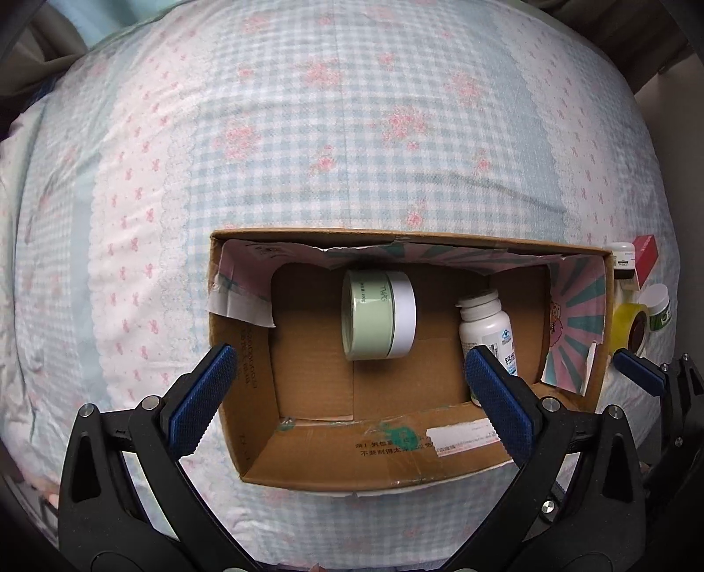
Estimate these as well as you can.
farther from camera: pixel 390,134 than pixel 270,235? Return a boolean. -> True
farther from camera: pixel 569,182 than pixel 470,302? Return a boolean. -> True
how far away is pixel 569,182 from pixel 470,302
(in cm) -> 22.9 cm
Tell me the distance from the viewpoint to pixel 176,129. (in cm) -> 23.5 cm
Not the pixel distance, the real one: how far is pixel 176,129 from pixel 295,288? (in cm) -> 23.6 cm
